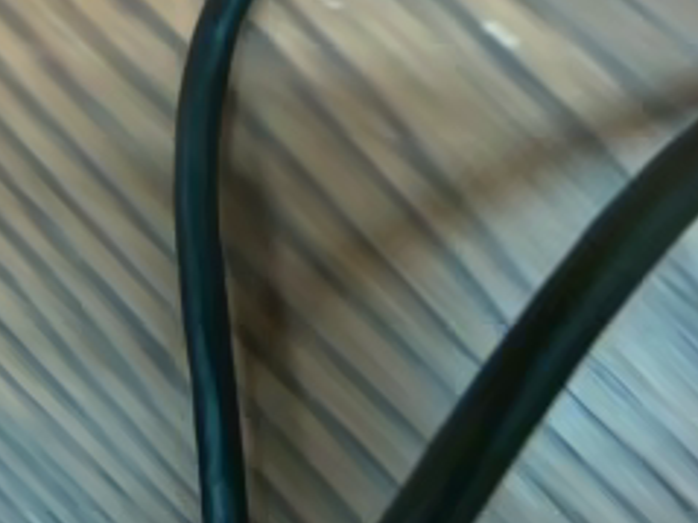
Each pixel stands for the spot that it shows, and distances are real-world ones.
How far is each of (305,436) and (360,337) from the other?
12mm

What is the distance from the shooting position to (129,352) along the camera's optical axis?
4.02 inches

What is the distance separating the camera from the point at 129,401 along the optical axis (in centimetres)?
10.2

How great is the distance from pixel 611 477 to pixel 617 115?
39 millimetres

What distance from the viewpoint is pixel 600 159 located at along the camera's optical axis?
0.344ft

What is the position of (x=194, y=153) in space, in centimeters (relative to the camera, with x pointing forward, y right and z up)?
(10.1, -1.7, 1.2)

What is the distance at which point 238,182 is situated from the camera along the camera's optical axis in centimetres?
10.4

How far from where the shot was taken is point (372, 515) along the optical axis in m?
0.102

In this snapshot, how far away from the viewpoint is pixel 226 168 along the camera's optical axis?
0.104 meters

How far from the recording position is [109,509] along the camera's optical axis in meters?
0.101

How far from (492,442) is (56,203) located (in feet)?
0.185

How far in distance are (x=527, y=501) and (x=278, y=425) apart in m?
0.028

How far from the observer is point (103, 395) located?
0.102 m

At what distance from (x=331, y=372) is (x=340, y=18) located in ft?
0.127

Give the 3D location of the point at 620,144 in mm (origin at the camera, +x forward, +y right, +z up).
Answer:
(105, 29, 12)

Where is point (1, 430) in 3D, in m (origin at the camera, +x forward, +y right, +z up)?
(0.101, -0.038, -0.019)

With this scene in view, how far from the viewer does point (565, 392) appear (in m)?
0.103

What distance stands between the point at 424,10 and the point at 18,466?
6.7 centimetres
